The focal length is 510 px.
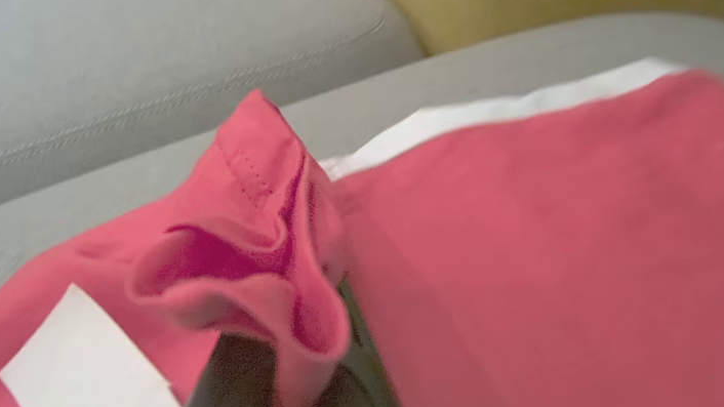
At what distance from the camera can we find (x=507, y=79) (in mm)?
298

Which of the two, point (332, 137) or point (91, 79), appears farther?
point (91, 79)

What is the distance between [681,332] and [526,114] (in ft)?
0.265

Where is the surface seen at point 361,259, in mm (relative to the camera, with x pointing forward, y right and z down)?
(138, 0, 15)

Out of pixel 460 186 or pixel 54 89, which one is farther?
pixel 54 89

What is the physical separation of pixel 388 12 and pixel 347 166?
1.121ft

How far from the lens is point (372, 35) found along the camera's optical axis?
454 millimetres

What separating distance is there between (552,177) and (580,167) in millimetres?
11

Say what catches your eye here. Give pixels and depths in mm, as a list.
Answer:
- garment (606, 251): 141 mm

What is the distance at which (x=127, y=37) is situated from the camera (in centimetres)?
44.4

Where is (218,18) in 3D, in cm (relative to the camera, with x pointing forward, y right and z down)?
(45.3, -13.0, -16.7)

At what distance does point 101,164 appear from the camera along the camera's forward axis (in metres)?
0.393

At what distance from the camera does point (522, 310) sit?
0.127m

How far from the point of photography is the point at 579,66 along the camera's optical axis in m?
0.298

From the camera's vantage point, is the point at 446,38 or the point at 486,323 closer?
the point at 486,323

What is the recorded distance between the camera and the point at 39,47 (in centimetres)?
45.4

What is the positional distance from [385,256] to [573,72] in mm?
204

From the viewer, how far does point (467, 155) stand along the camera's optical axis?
162 mm
